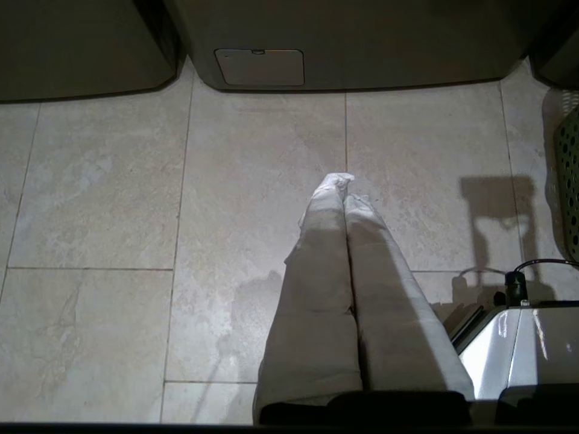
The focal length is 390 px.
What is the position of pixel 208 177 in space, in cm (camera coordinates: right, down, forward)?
(-16.1, -7.9, 79.7)

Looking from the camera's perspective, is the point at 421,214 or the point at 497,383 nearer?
the point at 497,383

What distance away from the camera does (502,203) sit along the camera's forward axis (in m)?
0.747

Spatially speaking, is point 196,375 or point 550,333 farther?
point 196,375

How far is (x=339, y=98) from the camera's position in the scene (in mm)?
831

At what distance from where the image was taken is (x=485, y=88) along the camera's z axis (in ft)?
2.664

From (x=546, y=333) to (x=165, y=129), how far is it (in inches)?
29.61

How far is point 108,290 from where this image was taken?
0.746m

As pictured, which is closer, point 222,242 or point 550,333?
point 550,333

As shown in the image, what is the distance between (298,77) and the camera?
77.1 cm

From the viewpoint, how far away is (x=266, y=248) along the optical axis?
29.65 inches

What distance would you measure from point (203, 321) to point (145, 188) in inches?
11.42

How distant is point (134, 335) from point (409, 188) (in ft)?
1.935

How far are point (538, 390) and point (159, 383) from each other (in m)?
0.587

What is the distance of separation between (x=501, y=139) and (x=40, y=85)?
0.932 m

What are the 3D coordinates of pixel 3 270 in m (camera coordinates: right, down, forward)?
(-0.550, 0.104, 0.770)

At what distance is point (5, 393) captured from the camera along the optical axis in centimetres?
71.0

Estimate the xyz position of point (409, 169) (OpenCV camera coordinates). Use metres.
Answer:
(0.242, -0.096, 0.780)

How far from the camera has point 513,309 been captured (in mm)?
465

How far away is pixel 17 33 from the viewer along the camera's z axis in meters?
0.665

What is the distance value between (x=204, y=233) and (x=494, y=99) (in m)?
0.659
